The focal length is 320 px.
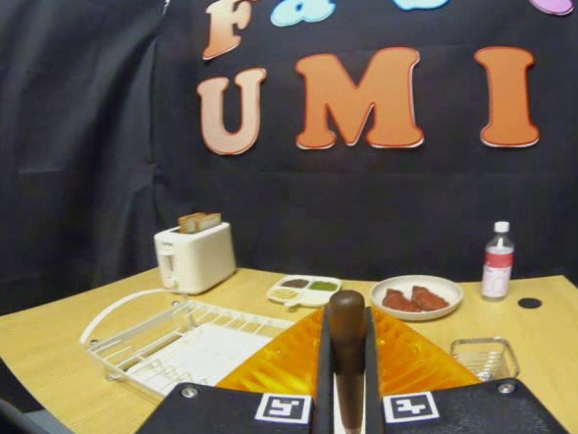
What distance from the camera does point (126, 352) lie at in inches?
17.08

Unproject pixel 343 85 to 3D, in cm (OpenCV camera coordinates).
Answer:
(14.0, -40.4, 79.1)

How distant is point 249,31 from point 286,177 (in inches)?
22.54

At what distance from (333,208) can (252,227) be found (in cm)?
27.6

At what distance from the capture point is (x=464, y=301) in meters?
0.62

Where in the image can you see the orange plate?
(421, 362)

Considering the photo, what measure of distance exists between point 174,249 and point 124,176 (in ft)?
1.79

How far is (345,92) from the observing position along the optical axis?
2.602 feet

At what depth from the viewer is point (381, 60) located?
734mm

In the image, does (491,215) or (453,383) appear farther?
(491,215)

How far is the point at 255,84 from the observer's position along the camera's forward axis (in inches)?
35.56

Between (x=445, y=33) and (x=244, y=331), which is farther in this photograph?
(x=445, y=33)

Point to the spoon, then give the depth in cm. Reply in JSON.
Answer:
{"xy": [346, 356], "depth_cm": 11.2}

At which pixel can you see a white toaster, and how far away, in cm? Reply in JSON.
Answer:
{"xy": [194, 255], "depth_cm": 68.4}

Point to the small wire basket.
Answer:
(484, 356)

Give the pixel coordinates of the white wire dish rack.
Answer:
[170, 342]

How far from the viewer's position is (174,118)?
41.85 inches

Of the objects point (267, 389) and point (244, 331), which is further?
point (244, 331)

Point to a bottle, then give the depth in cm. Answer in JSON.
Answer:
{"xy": [497, 261], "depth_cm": 56.5}

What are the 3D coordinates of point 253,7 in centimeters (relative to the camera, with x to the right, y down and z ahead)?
(-15.8, -80.1, 87.0)

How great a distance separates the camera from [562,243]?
63.3cm

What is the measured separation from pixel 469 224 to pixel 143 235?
1.05 metres

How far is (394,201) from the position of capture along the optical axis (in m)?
0.81
